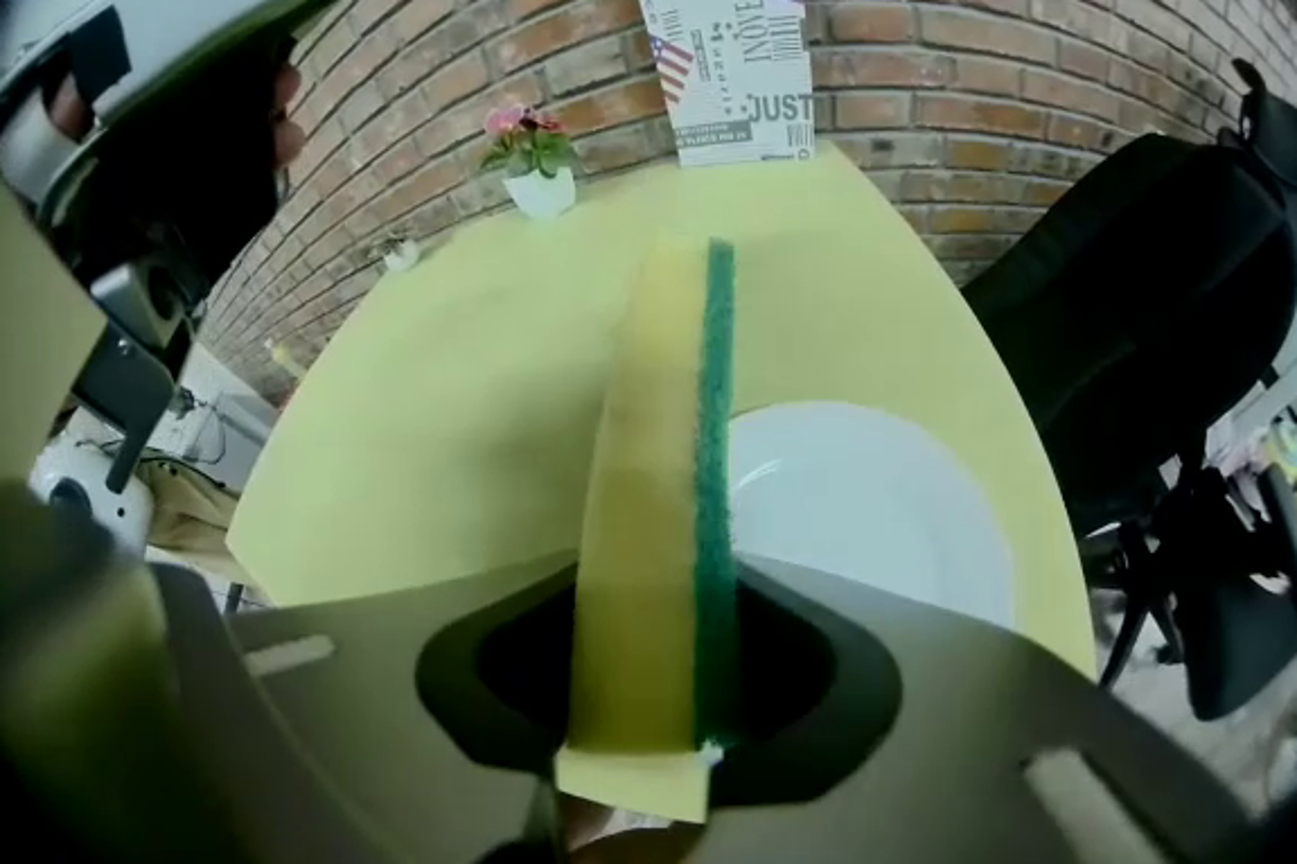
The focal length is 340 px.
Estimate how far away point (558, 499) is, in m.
0.169
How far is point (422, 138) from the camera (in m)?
0.400
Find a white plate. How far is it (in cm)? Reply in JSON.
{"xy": [883, 497], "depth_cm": 12.6}
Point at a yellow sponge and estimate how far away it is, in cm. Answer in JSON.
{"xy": [648, 474], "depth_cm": 9.6}
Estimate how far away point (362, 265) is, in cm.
60.1
